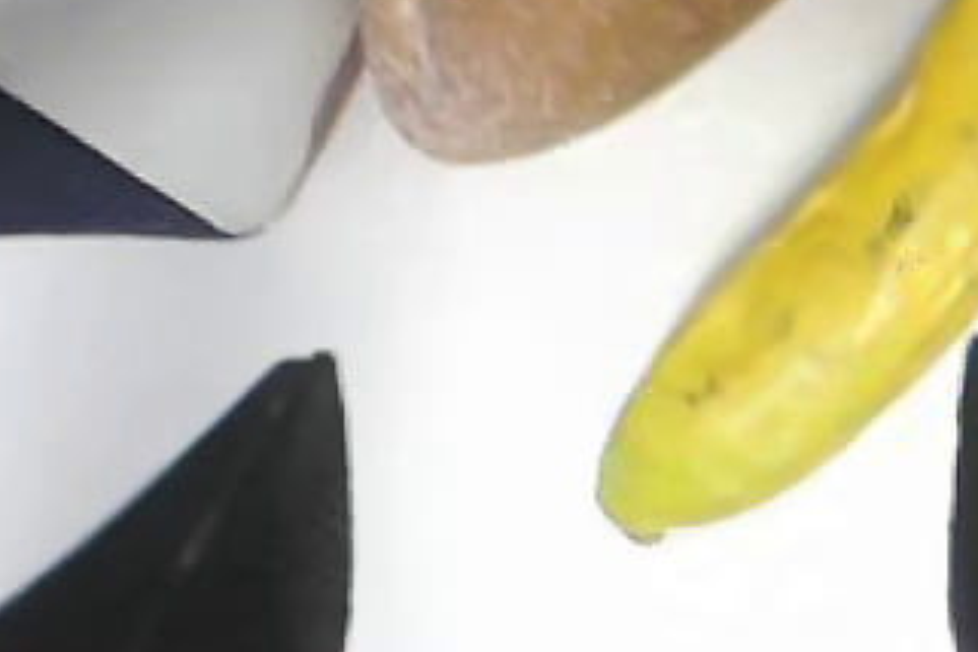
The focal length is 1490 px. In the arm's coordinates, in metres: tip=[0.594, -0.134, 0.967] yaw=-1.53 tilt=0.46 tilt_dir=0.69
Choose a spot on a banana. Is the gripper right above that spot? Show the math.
Banana: at (824, 357)
Going straight down, the gripper lands at: (854, 248)
Error right in the image: about -0.005 m
Error up in the image: about -0.018 m
Image right, in the arm's axes = (cos(yaw), sin(yaw)) = (cos(-1.53), sin(-1.53)) = (0.041, -0.999)
Image up, in the arm's axes = (-sin(yaw), cos(yaw)) = (0.999, 0.041)
Move = error right * image right + error up * image up = -0.005 * (0.041, -0.999) + (-0.018) * (0.999, 0.041) = (-0.018, 0.004) m
Goal = tip + move = (0.594, -0.134) + (-0.018, 0.004) = (0.576, -0.130) m
Length of the move = sqrt((-0.018)^2 + 0.004^2) = 0.018 m
Lined up (within 0.02 m)? 0.018 < 0.02, so yes
